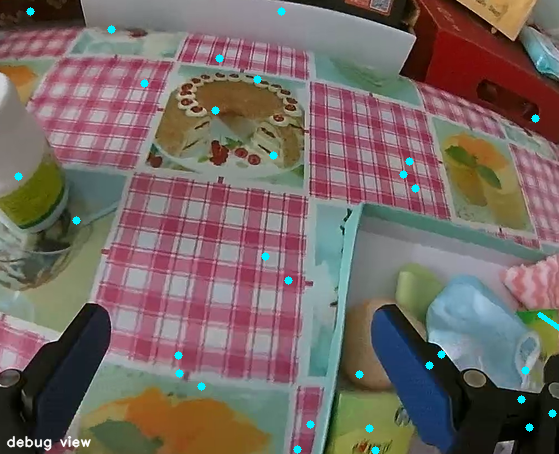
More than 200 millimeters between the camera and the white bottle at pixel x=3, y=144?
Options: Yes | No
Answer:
No
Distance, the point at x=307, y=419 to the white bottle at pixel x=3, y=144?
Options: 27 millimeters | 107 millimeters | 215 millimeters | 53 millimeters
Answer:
215 millimeters
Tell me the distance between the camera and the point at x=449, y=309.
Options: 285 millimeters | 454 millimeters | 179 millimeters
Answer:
179 millimeters
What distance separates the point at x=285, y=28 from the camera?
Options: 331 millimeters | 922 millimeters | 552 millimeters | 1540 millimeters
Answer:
331 millimeters
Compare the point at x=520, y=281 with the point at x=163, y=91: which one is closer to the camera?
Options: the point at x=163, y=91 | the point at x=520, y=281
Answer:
the point at x=520, y=281
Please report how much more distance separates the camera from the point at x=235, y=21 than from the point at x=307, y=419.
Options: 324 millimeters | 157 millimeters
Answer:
157 millimeters
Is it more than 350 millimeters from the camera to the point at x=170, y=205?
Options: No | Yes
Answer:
No
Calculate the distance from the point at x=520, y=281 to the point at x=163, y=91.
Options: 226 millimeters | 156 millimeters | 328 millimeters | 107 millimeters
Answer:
328 millimeters
